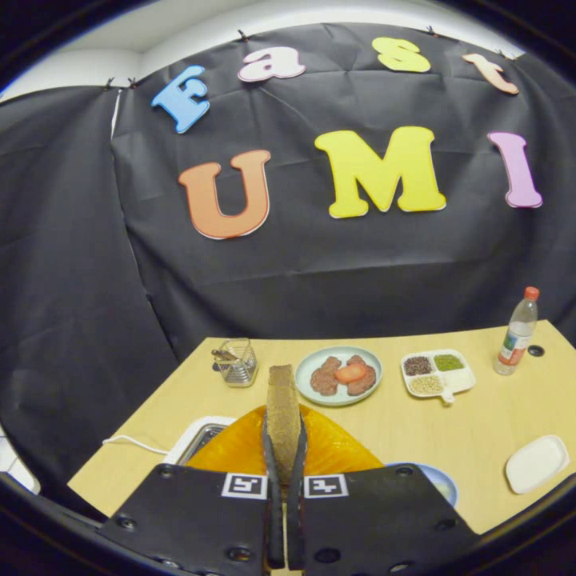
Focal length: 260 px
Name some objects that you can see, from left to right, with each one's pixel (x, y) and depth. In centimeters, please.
orange foam letter: [198, 182]; 73.9 cm
wire utensil basket: [235, 359]; 55.4 cm
plate of meat: [341, 375]; 54.3 cm
yellow foam letter: [407, 158]; 60.3 cm
white divided dish: [463, 379]; 43.9 cm

